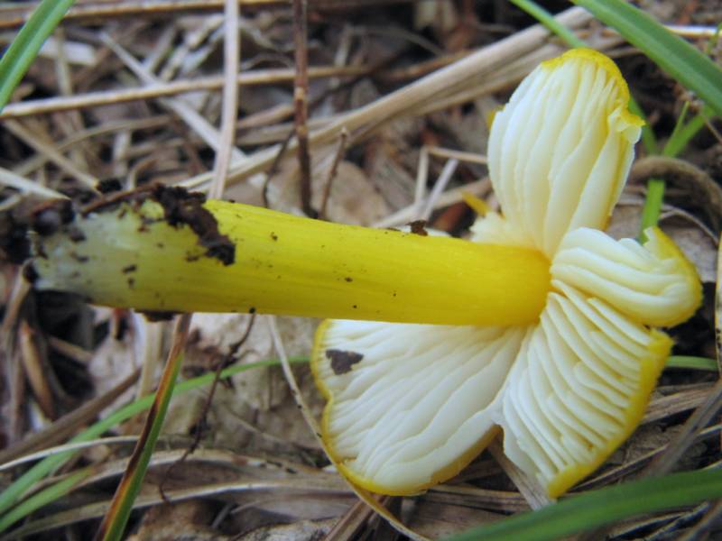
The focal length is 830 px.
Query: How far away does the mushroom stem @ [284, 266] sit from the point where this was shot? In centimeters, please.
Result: About 9 centimeters.
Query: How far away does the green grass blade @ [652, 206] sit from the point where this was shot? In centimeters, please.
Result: About 12 centimeters.
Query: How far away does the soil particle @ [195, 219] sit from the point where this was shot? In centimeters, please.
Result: About 9 centimeters.
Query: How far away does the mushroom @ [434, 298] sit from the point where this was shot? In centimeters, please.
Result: About 10 centimeters.
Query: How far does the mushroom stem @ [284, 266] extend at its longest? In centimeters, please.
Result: About 6 centimeters.
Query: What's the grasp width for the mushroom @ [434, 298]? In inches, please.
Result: About 2 inches.
